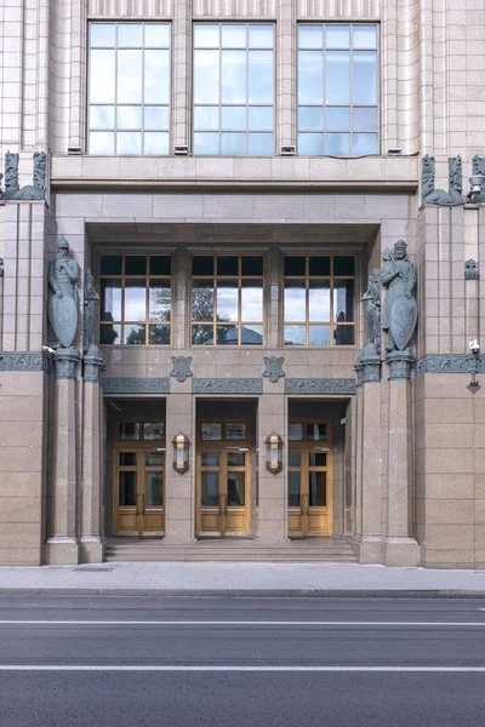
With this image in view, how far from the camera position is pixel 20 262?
24.3 m

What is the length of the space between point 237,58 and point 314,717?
67.2ft

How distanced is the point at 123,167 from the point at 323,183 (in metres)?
4.81

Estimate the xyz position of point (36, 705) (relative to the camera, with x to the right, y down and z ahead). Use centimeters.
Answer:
(-172, 287, 874)

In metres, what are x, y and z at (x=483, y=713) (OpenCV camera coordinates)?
(1.99, 2.89, 8.62)

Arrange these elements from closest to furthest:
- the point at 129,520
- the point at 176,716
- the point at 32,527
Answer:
the point at 176,716, the point at 32,527, the point at 129,520

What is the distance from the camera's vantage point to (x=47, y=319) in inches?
974

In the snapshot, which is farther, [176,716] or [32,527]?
[32,527]

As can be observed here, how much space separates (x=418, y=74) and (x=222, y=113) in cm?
485

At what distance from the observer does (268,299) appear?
90.4ft

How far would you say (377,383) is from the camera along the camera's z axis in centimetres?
2527

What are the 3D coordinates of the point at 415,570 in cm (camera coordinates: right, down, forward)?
(386, 462, 2334)

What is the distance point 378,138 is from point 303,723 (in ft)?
63.8

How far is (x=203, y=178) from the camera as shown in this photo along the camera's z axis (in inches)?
983

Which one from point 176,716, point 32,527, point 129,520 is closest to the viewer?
point 176,716

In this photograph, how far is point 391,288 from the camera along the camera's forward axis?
2488cm

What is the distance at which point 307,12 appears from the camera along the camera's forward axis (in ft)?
84.8

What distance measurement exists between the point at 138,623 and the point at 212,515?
14.6m

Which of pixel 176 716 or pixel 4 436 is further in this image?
pixel 4 436

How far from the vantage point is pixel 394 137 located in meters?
25.1

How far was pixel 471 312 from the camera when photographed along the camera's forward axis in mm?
24047

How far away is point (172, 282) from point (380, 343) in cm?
593
